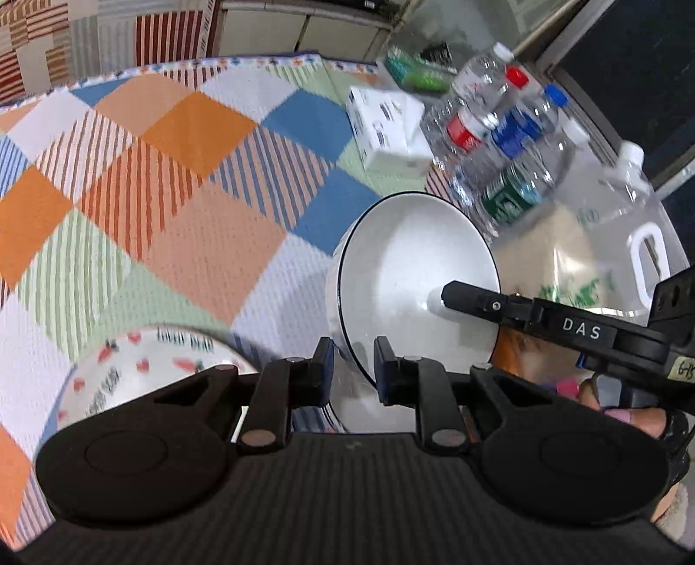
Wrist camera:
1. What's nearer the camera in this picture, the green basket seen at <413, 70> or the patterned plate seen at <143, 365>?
patterned plate
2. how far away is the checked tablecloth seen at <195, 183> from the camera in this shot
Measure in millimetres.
332
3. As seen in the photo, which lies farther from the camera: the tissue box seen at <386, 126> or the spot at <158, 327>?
tissue box seen at <386, 126>
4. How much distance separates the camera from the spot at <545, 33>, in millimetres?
577
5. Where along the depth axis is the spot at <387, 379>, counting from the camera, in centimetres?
10.6
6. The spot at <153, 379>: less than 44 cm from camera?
Yes
